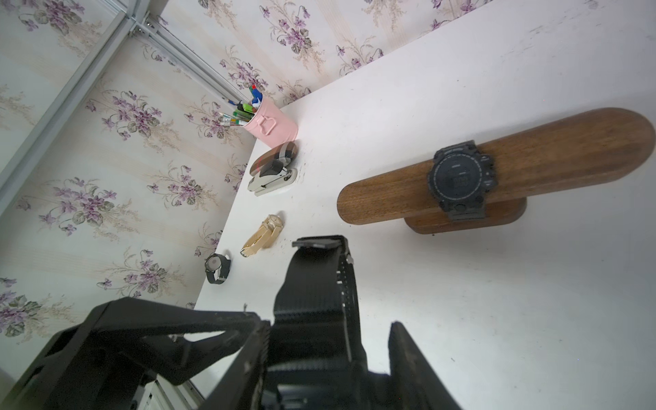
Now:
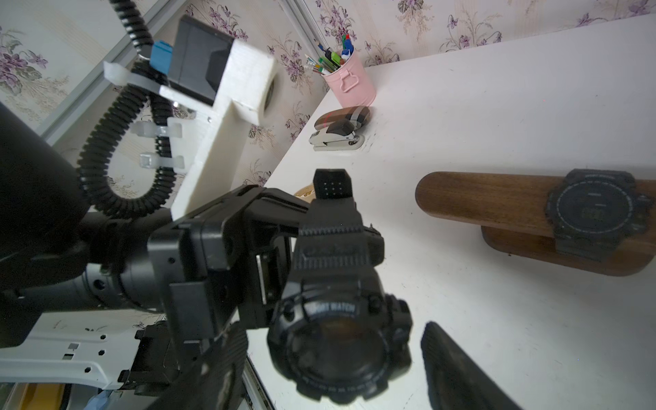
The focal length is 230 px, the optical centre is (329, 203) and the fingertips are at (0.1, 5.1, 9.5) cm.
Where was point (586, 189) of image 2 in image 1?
[449, 164]
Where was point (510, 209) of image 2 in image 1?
[409, 198]
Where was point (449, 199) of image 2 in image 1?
[363, 205]
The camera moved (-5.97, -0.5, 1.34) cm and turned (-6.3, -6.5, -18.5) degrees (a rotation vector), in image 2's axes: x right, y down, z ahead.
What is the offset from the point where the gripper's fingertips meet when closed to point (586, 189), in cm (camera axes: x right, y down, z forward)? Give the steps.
Match in image 1: (449, 164)
Lens distortion: small
Corrected for the turn = (449, 164) rotated by (6.3, 6.5, 18.5) degrees = (498, 183)
Parallax in x = 498 − 586 = -88 px
Pixels from centre = 498 − 329 = 169 px
Depth = (focal length × move right − pixels from centre × move ahead) ÷ parallax = (230 × (-5.97) − 169 × 1.34) ÷ (-88) = (-1373.1 − 226.46) ÷ (-88) = -1599.56 ÷ (-88) = 18.2 cm
Right of the camera = (x − centre x) × depth ÷ focal length = (586 − 329) × 18.2 ÷ 230 = 20.3 cm
Down from the camera = (y − centre y) × depth ÷ focal length = (189 − 203) × 18.2 ÷ 230 = -1.1 cm
Offset = (right, down, depth) − fingertips = (20.3, -1.1, 18.2) − (0.1, 5.1, 9.5) = (20.2, -6.2, 8.7) cm
Would closing now pinch that exact spot? no
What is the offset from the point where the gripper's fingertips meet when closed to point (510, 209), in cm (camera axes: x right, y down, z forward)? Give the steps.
Match in image 1: (409, 198)
Lens distortion: small
Corrected for the turn = (409, 198) rotated by (6.3, 6.5, 18.5) degrees = (441, 204)
Parallax in x = 441 − 510 = -69 px
Pixels from centre = 441 − 329 = 112 px
Depth = (focal length × move right − pixels from centre × move ahead) ÷ parallax = (230 × (-5.97) − 112 × 1.34) ÷ (-69) = (-1373.1 − 150.08) ÷ (-69) = -1523.18 ÷ (-69) = 22.1 cm
Right of the camera = (x − centre x) × depth ÷ focal length = (510 − 329) × 22.1 ÷ 230 = 17.4 cm
Down from the camera = (y − centre y) × depth ÷ focal length = (209 − 203) × 22.1 ÷ 230 = 0.6 cm
Offset = (right, down, depth) − fingertips = (17.4, 0.6, 22.1) − (0.1, 5.1, 9.5) = (17.3, -4.5, 12.6) cm
Would closing now pinch that exact spot? no
